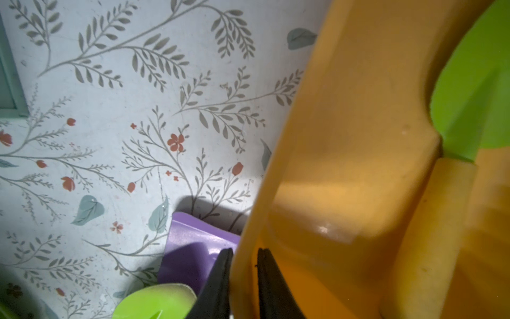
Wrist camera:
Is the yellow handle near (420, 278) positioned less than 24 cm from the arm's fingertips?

Yep.

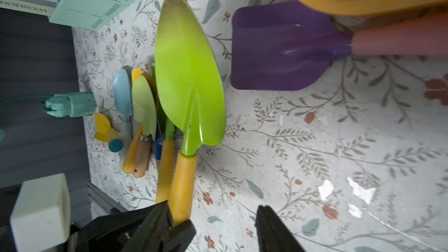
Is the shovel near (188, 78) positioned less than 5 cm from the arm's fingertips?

Nope.

